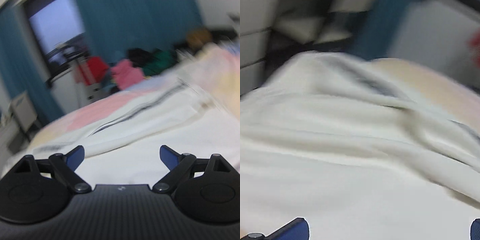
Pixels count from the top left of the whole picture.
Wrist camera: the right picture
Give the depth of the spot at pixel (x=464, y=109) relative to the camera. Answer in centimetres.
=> Close to 56.1 cm.
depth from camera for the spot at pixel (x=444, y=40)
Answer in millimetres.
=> I'd estimate 1711 mm.
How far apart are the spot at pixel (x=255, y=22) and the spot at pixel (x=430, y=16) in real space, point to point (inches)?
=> Best guess: 47.1 in.
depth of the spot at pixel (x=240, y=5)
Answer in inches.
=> Its depth is about 36.7 in.
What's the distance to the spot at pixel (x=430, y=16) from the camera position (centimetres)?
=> The depth is 169.6 cm.
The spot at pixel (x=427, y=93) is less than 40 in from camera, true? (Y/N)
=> Y
